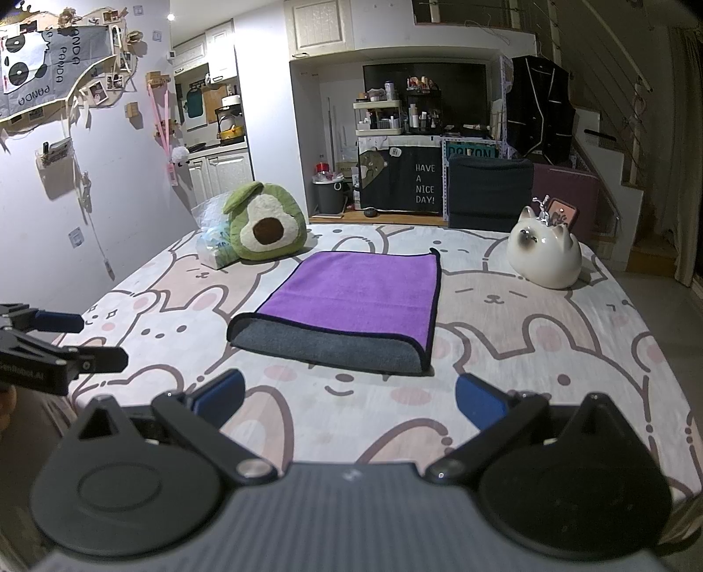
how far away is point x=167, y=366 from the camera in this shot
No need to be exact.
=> About 0.45m.
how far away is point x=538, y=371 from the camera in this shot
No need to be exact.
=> About 0.38m.
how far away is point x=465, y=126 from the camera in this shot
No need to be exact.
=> About 2.08m.
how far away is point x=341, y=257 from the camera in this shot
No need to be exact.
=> About 0.69m.
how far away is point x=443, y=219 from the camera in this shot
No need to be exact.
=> About 2.24m.
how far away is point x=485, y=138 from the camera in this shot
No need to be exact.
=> About 2.05m.
